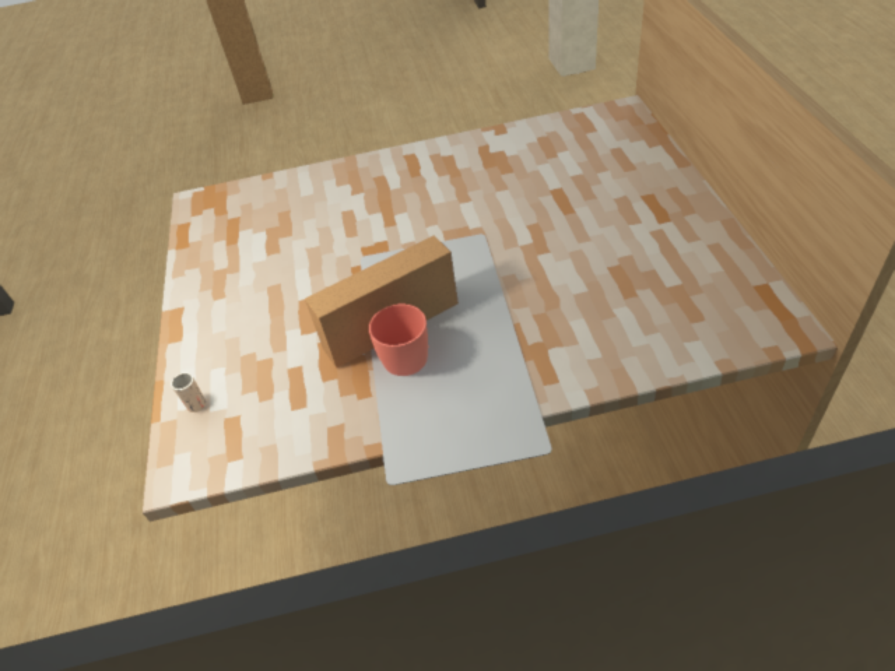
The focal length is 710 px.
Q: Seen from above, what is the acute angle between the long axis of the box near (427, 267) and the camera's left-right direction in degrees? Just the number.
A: 32
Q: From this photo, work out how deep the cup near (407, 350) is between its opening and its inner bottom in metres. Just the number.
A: 0.072
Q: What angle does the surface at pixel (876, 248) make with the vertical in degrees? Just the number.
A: 0
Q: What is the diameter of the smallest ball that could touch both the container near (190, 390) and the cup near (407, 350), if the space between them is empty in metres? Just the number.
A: 0.257
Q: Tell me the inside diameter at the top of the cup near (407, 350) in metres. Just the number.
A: 0.077
